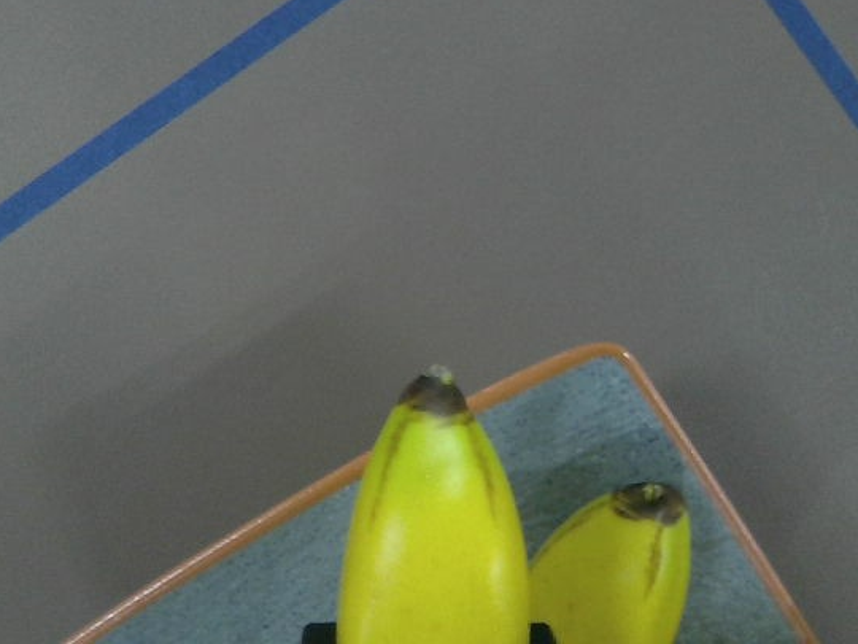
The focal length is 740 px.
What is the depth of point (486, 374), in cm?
24.7
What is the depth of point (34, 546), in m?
0.245
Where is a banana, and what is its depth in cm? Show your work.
Location: (436, 555)
Edge pixels: (355, 504), (514, 504)
Span in the image = 514 - 355 = 159 px
True span ~ 2.9 cm
Distance from the camera = focal length * true span / span in the image = 740 * 2.9 / 159 = 13.5 cm
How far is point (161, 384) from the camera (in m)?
0.246
